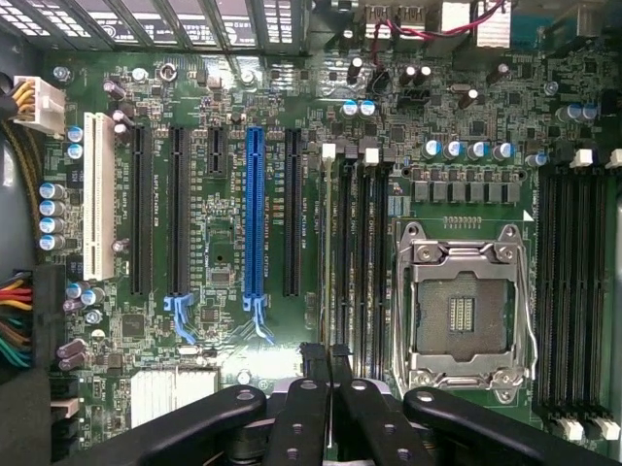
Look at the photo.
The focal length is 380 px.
depth of the empty processor socket seen at [466, 311] relative to the spot at [240, 391], how much more
(in cm) Reply in plain English.
Around 11.4 centimeters deeper.
depth of the thin edge-on strip seen at [328, 252] relative to the spot at [253, 396], how much more
(in cm) Reply in plain English.
Around 11.4 centimeters deeper.
does the spot at [172, 67] sit further than 12 centimeters away from the lens
True or false?
true
How far is the thin edge-on strip seen at [328, 252] from the empty processor socket seen at [466, 311]? (in cm) Reply in plain English.
It's about 8.5 centimeters.
Please tell me the depth of the spot at [84, 343] as seen from the camera. (in cm) Reply in plain English.
The camera is 20.9 centimeters from the spot at [84, 343].
Estimate how far from the lens the spot at [422, 382] is. (in cm) Reply in plain English.
It's 21.2 centimeters away.
Work out how far the spot at [84, 343] is from the spot at [240, 391]. (in cm) Reply in plain English.
Just about 15.3 centimeters.
